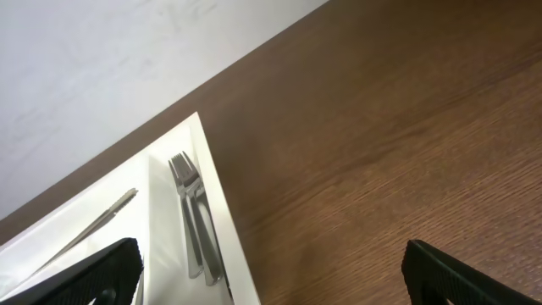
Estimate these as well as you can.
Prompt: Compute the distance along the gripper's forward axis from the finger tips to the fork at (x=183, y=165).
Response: about 26.2 centimeters

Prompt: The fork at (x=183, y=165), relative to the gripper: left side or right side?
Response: left

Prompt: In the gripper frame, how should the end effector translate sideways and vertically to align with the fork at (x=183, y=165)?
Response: left 11.8 centimeters / down 10.3 centimeters

